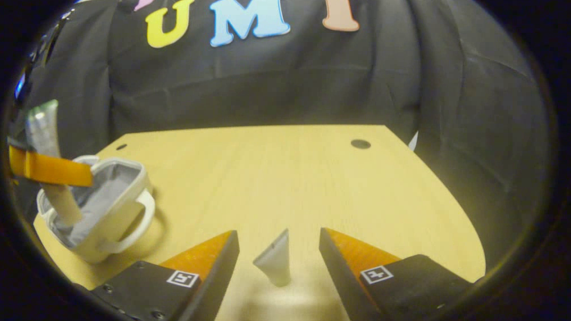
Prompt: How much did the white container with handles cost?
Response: Can't tell from the photo.

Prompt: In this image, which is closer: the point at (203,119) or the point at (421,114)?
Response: point at (421,114)

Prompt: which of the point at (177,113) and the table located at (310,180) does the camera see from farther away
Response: point at (177,113)

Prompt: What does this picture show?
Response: A wide-angle view from a gripper with orange and black fingers over a pale wooden table, with a white handled container on the left and colorful letters on a dark cloth behind.

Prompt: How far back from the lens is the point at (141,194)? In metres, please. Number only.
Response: 0.218

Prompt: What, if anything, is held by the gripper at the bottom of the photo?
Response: Nothing; a small whitish object sits between its open fingers.

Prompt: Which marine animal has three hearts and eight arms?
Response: An octopus.

